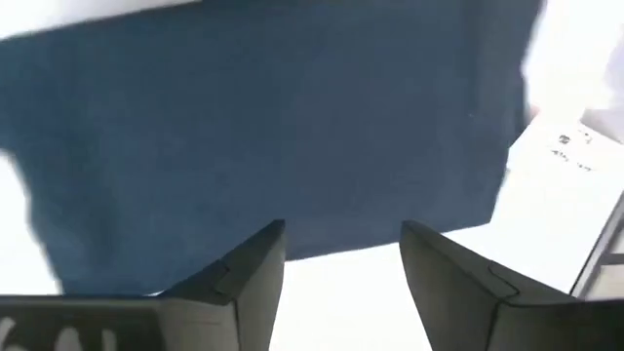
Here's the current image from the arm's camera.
Which of the two, the point at (253,312) or the white tag near (565,146), is further from the camera? -> the white tag near (565,146)
Could you estimate how far the point at (388,333) is from the camera? (Unit: cm) Roughly is fine. Don't use digits. -> twenty-two centimetres
whats closer to the camera the point at (315,37) or the point at (300,313) -> the point at (315,37)
From the camera, how far is the point at (195,83)? (Unit: cm) Roughly is fine. Don't use digits. -> fourteen centimetres
The point at (2,165) — depth? (Unit: cm) Roughly is fine. Don't use digits. -> fourteen centimetres
